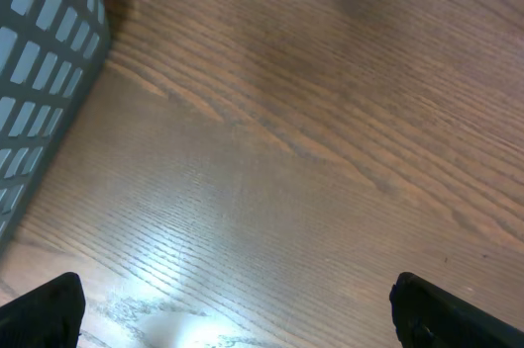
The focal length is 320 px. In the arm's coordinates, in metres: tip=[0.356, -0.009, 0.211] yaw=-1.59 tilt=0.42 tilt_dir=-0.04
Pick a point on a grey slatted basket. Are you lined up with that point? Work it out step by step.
Grey slatted basket: at (10, 53)
Going straight down, the gripper lands at: (230, 205)
Offset right in the image: about -0.124 m
Offset up in the image: about 0.099 m
Image right, in the arm's axes = (cos(yaw), sin(yaw)) = (cos(-1.59), sin(-1.59)) = (-0.019, -1.000)
Image up, in the arm's axes = (-sin(yaw), cos(yaw)) = (1.000, -0.019)
Move = offset right * image right + offset up * image up = -0.124 * (-0.019, -1.000) + 0.099 * (1.000, -0.019) = (0.101, 0.122) m
Goal = tip + move = (0.356, -0.009) + (0.101, 0.122) = (0.457, 0.113) m
Length of the move = sqrt(0.101^2 + 0.122^2) = 0.158 m
Lined up (within 0.02 m)? 0.158 >= 0.02, so no
